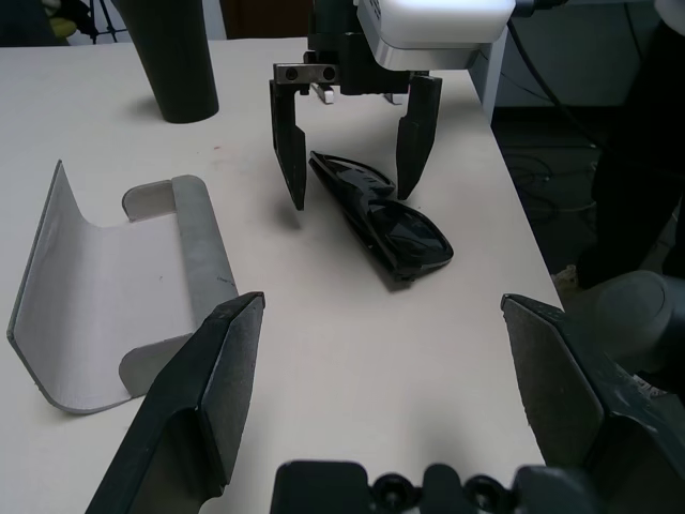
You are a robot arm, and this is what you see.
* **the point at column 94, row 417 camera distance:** 0.180 metres
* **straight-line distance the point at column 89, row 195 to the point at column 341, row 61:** 0.236 metres
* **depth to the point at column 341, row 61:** 0.213 metres
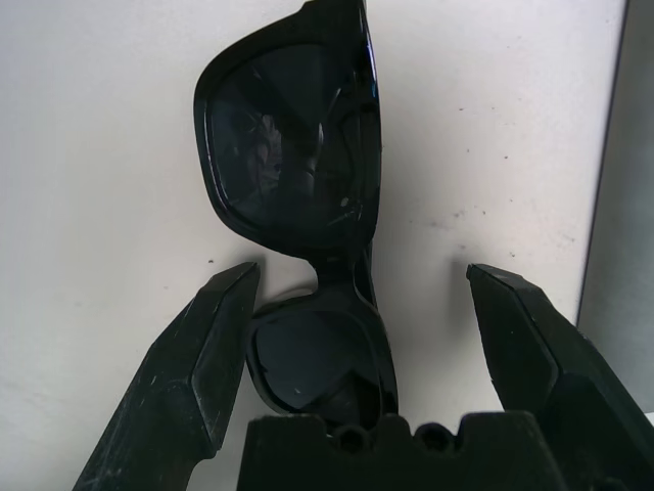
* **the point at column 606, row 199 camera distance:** 0.137 metres
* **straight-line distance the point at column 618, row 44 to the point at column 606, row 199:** 0.049 metres
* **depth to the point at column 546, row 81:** 0.121 metres
